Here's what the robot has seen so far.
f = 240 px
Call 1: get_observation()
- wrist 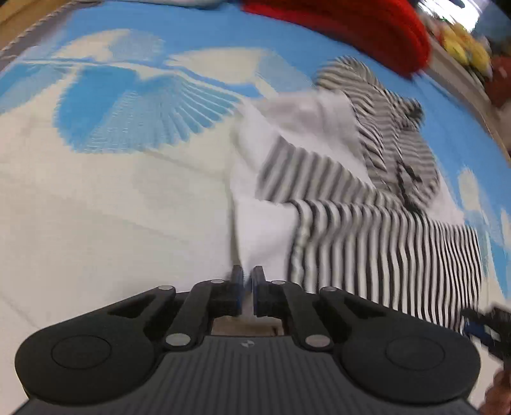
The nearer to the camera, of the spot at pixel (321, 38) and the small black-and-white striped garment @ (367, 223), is the small black-and-white striped garment @ (367, 223).
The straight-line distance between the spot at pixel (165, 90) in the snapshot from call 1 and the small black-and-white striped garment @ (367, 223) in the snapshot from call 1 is 0.293 metres.
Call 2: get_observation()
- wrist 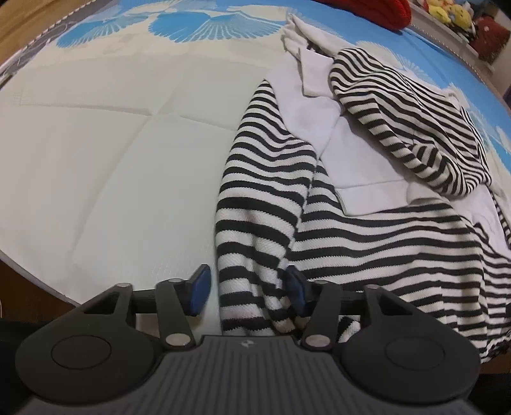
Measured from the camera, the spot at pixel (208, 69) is 0.272 metres away.
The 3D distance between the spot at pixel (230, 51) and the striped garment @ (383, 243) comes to 0.329 metres.
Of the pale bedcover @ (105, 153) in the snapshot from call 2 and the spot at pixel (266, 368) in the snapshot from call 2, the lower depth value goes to the spot at pixel (266, 368) in the snapshot from call 2.
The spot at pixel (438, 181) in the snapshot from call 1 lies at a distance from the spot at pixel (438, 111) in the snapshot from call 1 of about 0.398 metres.
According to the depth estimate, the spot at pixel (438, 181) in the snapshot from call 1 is 0.309 metres from the camera.
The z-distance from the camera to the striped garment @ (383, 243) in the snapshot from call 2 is 0.183 metres.
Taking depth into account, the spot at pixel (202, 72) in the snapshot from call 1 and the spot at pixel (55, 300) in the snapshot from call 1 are 0.342 metres apart.
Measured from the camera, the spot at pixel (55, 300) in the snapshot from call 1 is 0.152 metres away.
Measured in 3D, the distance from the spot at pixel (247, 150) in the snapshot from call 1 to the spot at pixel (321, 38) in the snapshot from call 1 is 0.497 metres.
